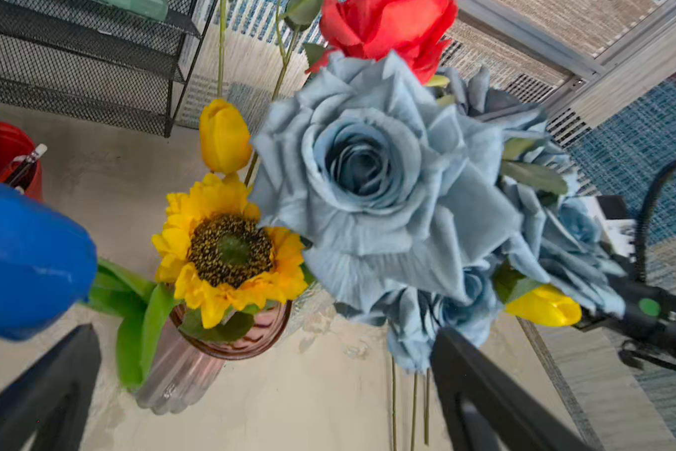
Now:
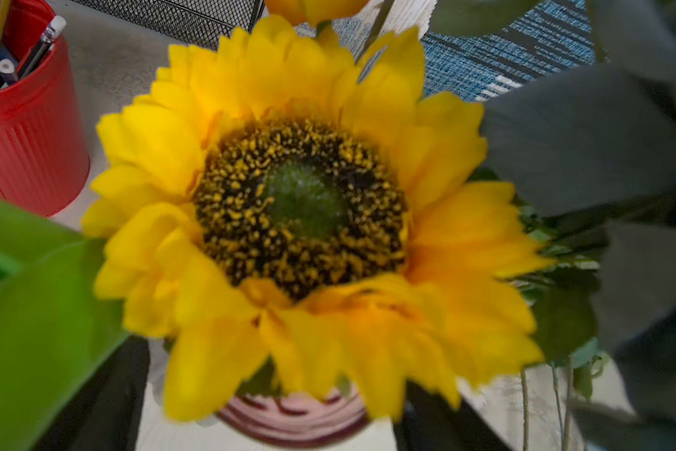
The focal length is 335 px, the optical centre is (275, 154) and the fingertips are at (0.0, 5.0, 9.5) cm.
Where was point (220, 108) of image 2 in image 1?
[193, 217]
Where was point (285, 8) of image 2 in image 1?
[213, 167]
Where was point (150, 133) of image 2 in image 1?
[173, 239]
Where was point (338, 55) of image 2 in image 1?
[239, 187]
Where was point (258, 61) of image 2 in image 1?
[207, 196]
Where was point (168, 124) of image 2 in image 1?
[178, 233]
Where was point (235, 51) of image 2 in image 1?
[197, 192]
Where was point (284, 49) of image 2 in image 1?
[218, 189]
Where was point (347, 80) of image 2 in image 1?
[244, 197]
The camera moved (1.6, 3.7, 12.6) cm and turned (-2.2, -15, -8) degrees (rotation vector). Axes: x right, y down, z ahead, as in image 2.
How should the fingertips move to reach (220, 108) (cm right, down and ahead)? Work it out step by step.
In image 1: (193, 217)
Lens distortion: small, but non-square pixels can throw off triangulation
Depth ≈ 8.9 cm
Right of the camera = (x - centre x) · depth / focal length = (220 - 275) · 8.9 / 335 = -1.5 cm
Down from the camera = (y - centre y) · depth / focal length = (108 - 154) · 8.9 / 335 = -1.2 cm
From the fingertips = (right, down, depth) - fingertips = (-1.5, -1.2, 8.9) - (0.0, 5.0, 9.5) = (-1.5, -6.2, -0.6) cm
Is that point where the fingertips would close? no
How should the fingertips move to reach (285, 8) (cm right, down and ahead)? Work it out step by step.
In image 1: (213, 167)
Lens distortion: small
With the camera's turn undone = (213, 167) rotated by (2.2, 15, 8) degrees = (301, 151)
Shift in y = 151 - 8 = 143 px
Pixels from centre = 151 - 154 = -3 px
Depth = (focal length · move down - pixels from centre · move ahead) / shift = (335 · 3.7 - (-3) · 12.6) / 143 = (1239.5 - (-37.8)) / 143 = 1277.3 / 143 = 8.9 cm
Right of the camera ≈ 0.3 cm
Down from the camera ≈ -3.7 cm
From the fingertips = (right, down, depth) - fingertips = (0.3, -3.7, 8.9) - (0.0, 5.0, 9.5) = (0.3, -8.7, -0.6) cm
Is that point where the fingertips would close? no
